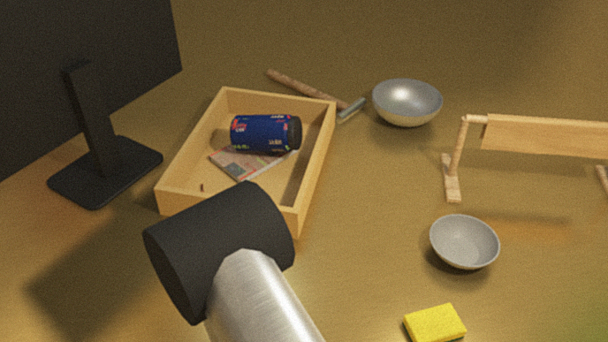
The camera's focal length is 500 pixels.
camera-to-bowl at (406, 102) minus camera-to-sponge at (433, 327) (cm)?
Approx. 53.8 centimeters
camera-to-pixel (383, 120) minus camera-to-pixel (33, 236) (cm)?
Approx. 30.7 centimeters
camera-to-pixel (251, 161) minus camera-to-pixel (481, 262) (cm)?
Approx. 21.2 centimeters
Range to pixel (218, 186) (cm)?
Approx. 112.6 centimeters
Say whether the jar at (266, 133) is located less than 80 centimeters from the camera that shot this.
No
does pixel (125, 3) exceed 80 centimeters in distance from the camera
Yes
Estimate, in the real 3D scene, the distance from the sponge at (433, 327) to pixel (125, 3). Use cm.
Approx. 86.7 centimeters
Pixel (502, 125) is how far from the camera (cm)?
Approx. 102.9 centimeters
